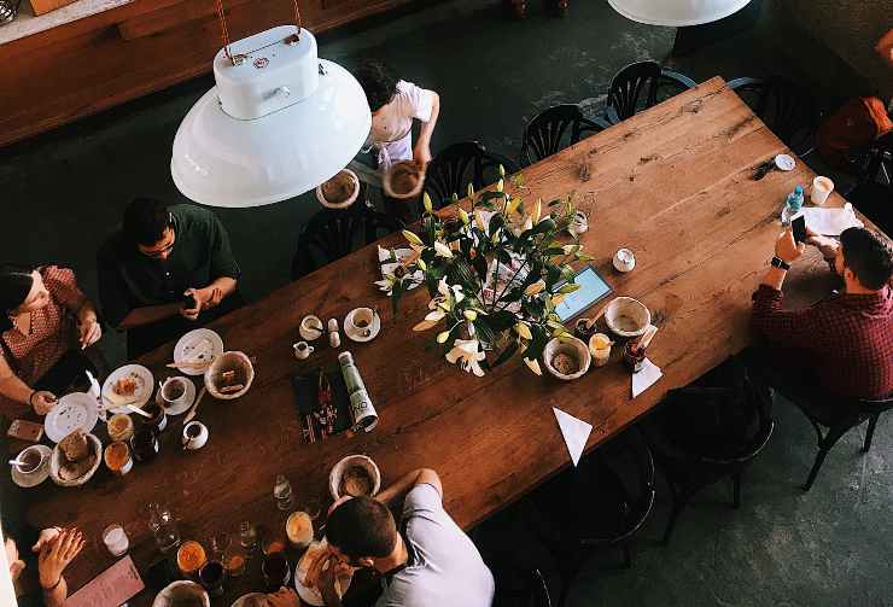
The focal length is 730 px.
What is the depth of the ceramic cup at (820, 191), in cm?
340.0
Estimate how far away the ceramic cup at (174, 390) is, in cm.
292.0
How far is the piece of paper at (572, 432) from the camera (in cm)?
282.8
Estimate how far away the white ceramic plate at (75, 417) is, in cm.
286.1
